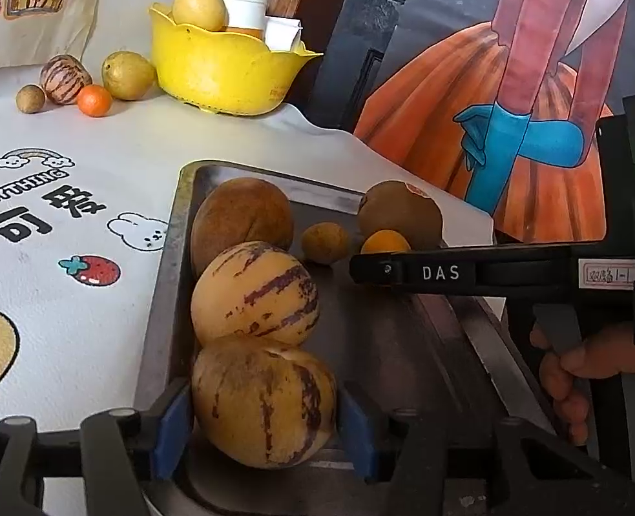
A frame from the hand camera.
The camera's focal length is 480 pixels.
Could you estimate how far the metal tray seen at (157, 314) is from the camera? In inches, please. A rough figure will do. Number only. 8
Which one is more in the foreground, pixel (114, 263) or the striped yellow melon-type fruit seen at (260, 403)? striped yellow melon-type fruit seen at (260, 403)
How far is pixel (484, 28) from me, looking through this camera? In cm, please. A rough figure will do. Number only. 74
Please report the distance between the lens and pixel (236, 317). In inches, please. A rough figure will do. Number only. 7
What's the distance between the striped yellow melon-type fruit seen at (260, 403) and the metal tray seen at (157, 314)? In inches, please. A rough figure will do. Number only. 3
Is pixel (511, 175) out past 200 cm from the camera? Nope.
